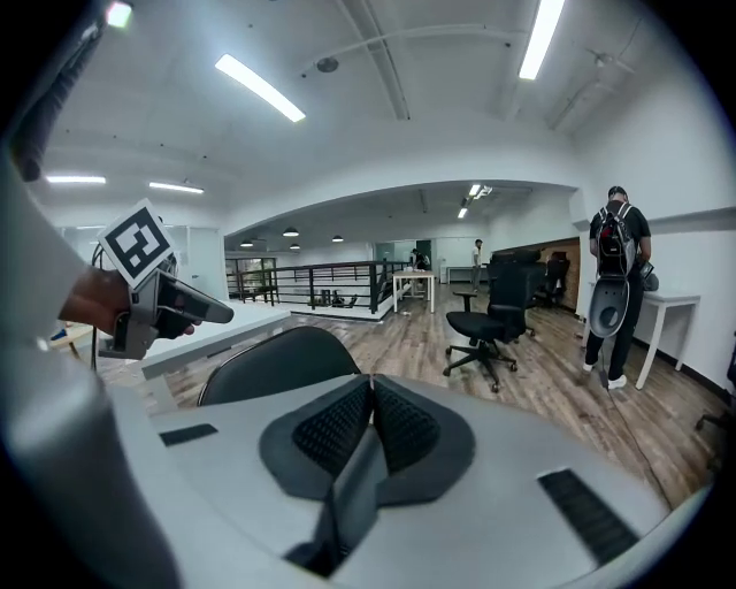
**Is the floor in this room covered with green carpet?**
No, it looks like wood.

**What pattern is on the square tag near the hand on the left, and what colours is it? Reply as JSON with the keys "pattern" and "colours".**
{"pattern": "blocky square marker code", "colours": ["black", "white"]}

**Is the surface at 451,161 in excess of 1 m from the lens?**
Yes.

**nearer the camera? the curved backrest at 277,367 or the surface at 391,356
Answer in a sentence.**
Looking at the curved backrest at 277,367 and the surface at 391,356, what sits nearer the lens is the curved backrest at 277,367.

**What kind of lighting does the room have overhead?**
Bright white strip lights

**Work out how far the surface at 383,357 is from the camera's viewpoint. Answer in a sentence.**
The photo places the surface at 383,357 at a depth of 1.75 m.

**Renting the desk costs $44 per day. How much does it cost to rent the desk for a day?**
Renting the desk costs $44 per day.

